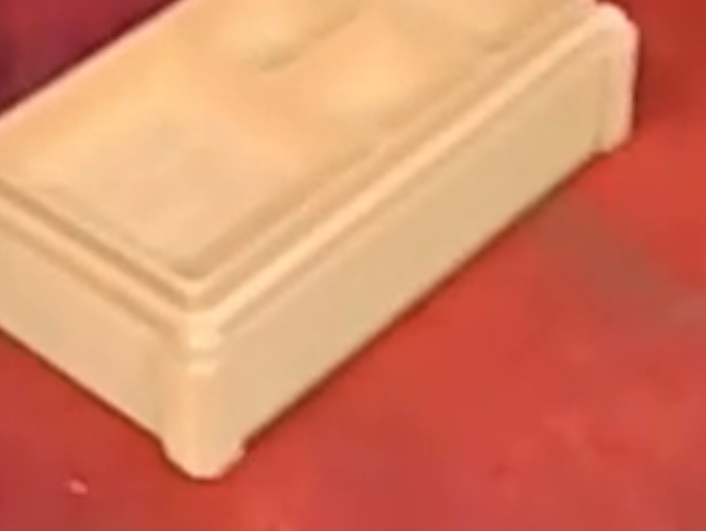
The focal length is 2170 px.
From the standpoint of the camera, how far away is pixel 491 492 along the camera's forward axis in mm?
419

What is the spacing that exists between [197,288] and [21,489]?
0.058 meters

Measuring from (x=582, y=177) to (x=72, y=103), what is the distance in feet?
0.384

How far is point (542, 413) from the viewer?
0.436 meters

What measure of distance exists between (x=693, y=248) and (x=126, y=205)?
12.8cm

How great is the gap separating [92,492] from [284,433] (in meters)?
0.040

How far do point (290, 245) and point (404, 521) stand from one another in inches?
2.24

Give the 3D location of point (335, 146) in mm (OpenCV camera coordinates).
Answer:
(-4, -25, 447)

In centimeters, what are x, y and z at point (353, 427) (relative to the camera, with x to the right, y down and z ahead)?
(0.0, 3.2, 43.7)

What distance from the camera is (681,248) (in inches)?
18.82

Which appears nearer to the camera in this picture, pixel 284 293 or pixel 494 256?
pixel 284 293

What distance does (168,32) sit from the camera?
474 mm

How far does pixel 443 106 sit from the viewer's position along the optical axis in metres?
0.454

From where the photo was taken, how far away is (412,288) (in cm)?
45.5

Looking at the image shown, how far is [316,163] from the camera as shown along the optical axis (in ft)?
1.454

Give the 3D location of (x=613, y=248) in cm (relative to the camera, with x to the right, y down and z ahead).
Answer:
(5.7, -0.4, 47.8)

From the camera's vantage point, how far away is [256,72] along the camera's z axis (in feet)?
1.535

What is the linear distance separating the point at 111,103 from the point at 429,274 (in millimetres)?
76

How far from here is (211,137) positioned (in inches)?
17.72
